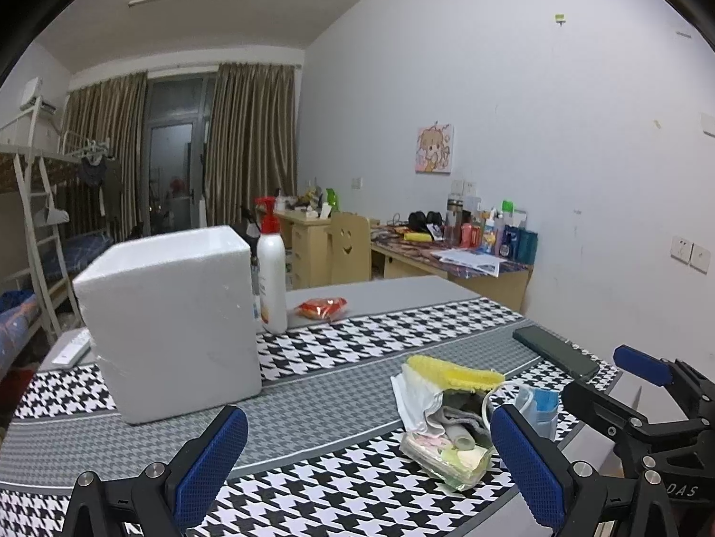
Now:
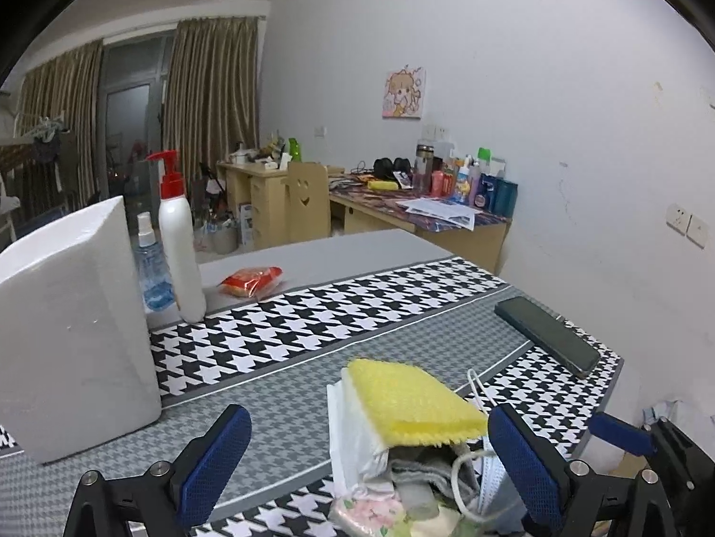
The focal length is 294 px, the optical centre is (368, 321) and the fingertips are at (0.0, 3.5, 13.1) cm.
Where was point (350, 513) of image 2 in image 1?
[416, 441]
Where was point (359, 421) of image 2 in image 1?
[420, 385]
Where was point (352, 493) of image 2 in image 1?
[417, 429]
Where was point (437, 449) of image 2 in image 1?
[474, 400]
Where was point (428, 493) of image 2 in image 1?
[468, 432]
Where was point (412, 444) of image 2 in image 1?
[459, 389]
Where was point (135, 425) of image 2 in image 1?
[238, 398]
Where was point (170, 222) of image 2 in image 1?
[270, 253]
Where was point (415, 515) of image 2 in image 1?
[459, 446]
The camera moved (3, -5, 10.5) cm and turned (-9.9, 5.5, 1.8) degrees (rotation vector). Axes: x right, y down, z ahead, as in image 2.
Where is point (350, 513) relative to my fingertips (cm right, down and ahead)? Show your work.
Match in image 1: (416, 441)
Lens distortion: too large to triangulate
Depth ≈ 13.9 cm
Right of the camera ≈ -1.0 cm
Down from the camera ≈ 10.8 cm
From the fingertips = (right, down, depth) - fingertips = (-1.0, 10.8, 13.9) - (0.0, 3.5, 13.1) = (-1.0, 7.3, 0.8) cm
Between the fingers? no
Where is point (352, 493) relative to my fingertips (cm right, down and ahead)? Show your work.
Match in image 1: (417, 429)
Lens distortion: too large to triangulate
Depth ≈ 14.9 cm
Right of the camera ≈ -0.9 cm
Down from the camera ≈ 10.0 cm
From the fingertips = (right, down, depth) - fingertips = (-0.9, 10.0, 14.9) - (0.0, 3.5, 13.1) = (-0.9, 6.5, 1.8) cm
Between the fingers? no
